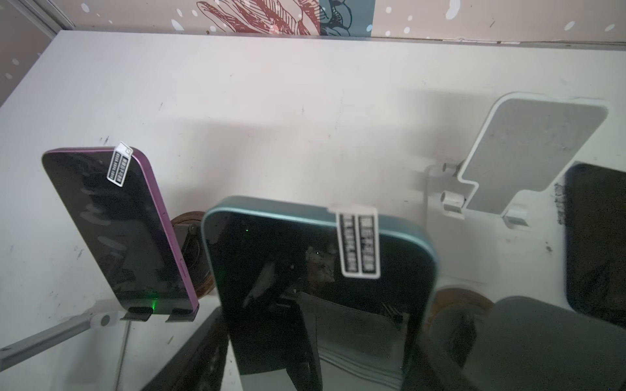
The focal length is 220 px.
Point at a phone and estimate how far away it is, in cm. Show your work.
Pixel: (120, 219)
Edges: (87, 148), (178, 316)
Size in the image = √((178 − 87)² + (316 − 148)²) = 191 px
Real size ≈ 14.7 cm
Depth = focal length × real size ÷ size in the image = 220 × 14.7 ÷ 191 = 16.9 cm
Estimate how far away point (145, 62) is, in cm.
37.5
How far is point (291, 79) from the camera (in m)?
0.332
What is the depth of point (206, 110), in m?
0.326
